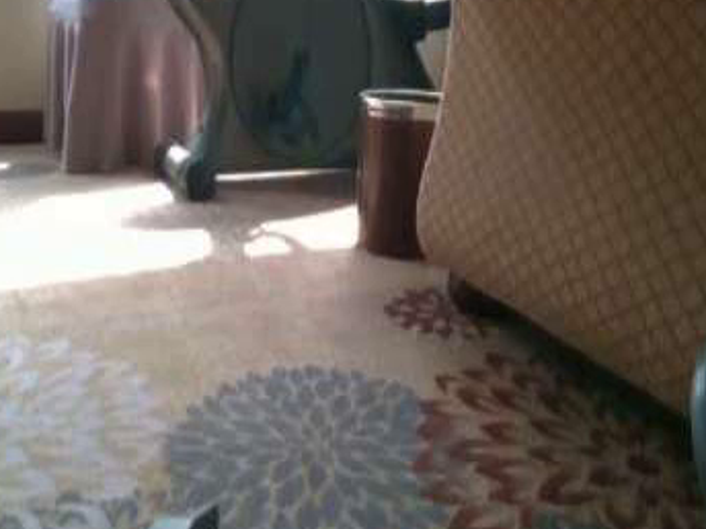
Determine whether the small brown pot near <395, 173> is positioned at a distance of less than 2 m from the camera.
Yes.
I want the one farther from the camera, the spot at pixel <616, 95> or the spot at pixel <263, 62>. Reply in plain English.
As for the spot at pixel <616, 95> and the spot at pixel <263, 62>, the farther away is the spot at pixel <263, 62>.
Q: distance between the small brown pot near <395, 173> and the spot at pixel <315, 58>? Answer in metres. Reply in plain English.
The Euclidean distance from the small brown pot near <395, 173> to the spot at pixel <315, 58> measures 0.73 m.
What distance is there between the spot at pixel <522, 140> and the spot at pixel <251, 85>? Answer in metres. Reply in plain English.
The segment joining the spot at pixel <522, 140> and the spot at pixel <251, 85> has a length of 1.13 m.
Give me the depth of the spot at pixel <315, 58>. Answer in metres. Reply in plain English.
The distance between the lens and the spot at pixel <315, 58> is 2.02 m.
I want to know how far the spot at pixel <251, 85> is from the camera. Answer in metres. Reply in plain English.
The range from the camera to the spot at pixel <251, 85> is 1.96 m.
